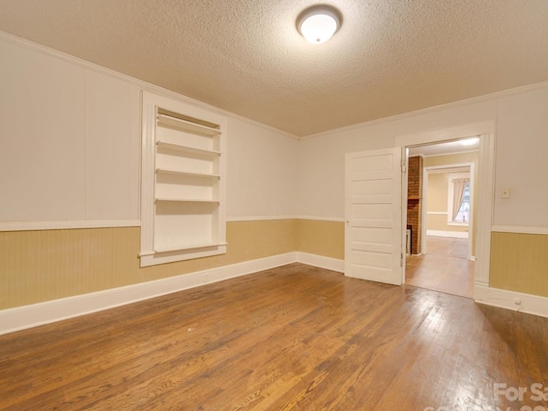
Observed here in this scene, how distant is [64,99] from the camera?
2.47m

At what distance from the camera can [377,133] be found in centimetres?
387

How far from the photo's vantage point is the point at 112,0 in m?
1.78

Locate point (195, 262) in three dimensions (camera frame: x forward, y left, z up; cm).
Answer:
(346, 108, -80)

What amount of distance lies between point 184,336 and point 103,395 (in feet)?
2.32

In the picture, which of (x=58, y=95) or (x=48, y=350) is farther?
(x=58, y=95)

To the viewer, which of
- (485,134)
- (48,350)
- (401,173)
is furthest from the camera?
(401,173)

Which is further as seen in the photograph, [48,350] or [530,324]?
[530,324]

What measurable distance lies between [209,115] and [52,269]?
2.49 metres

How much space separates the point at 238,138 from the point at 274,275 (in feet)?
7.55

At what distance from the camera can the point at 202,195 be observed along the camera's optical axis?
3.63 meters

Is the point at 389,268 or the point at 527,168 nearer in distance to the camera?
the point at 527,168

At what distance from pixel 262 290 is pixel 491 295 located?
2.81m

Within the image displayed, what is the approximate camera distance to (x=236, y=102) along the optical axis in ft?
11.3

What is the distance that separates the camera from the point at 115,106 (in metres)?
2.76

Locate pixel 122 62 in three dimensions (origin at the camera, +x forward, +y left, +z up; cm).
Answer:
(253, 151, 143)

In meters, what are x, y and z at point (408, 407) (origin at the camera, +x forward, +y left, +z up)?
(1.37, -0.78, -1.17)

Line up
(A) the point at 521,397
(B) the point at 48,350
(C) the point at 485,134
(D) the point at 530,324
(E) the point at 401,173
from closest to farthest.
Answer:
(A) the point at 521,397 → (B) the point at 48,350 → (D) the point at 530,324 → (C) the point at 485,134 → (E) the point at 401,173

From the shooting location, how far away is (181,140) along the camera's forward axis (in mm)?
3407

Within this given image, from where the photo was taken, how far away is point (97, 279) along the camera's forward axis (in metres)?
2.65

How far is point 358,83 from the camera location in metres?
2.76

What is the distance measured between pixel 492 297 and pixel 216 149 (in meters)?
4.06

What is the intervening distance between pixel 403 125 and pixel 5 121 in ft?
14.7
